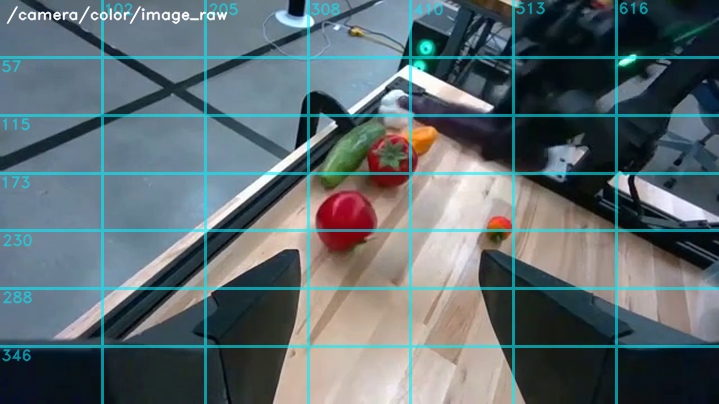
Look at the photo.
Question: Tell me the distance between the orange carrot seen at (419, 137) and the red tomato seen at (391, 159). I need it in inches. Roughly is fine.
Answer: approximately 4 in

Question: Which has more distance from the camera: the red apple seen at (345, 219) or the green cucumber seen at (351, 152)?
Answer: the green cucumber

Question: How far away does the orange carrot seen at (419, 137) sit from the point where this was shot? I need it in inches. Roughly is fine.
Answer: approximately 23 in

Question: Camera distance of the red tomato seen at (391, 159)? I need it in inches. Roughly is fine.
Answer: approximately 19 in

